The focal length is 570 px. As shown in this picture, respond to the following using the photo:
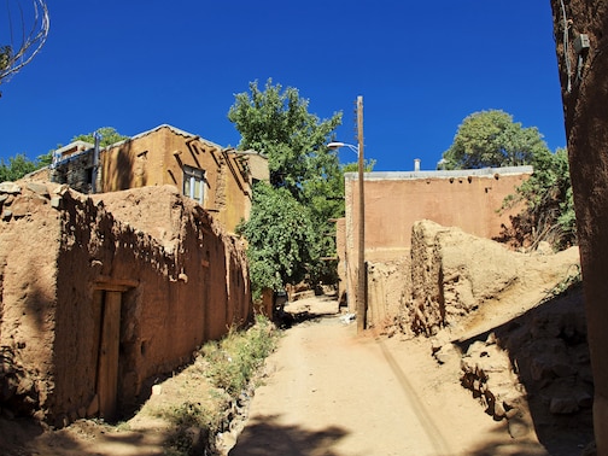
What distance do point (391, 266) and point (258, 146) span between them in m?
15.9

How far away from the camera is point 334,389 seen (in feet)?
34.3

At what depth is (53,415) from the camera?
18.6 feet

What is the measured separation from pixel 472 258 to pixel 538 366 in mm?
5236

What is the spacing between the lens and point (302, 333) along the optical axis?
20146 millimetres

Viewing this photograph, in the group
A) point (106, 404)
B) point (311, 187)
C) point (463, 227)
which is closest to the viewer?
point (106, 404)

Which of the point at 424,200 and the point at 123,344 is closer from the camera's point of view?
the point at 123,344

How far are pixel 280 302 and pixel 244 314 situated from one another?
693 cm

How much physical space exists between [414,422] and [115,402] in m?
4.17

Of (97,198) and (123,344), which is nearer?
(123,344)

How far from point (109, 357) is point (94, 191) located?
16.9 metres

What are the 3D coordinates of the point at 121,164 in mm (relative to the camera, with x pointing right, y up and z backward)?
(-7363, 2553, -22883)

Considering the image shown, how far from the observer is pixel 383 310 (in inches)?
699

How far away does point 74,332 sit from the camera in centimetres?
629

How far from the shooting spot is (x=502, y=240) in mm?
23922

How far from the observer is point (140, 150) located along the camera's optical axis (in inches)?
877

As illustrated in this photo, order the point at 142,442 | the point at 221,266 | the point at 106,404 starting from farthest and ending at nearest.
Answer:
1. the point at 221,266
2. the point at 106,404
3. the point at 142,442

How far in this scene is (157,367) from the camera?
931 centimetres

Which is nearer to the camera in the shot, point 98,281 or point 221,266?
point 98,281

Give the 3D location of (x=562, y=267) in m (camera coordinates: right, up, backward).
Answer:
(5.17, -0.78, -11.45)

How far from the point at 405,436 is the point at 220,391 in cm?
354

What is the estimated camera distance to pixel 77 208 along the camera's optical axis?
6.58 meters

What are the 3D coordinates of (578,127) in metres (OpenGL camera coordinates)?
(2.53, 0.93, -5.26)
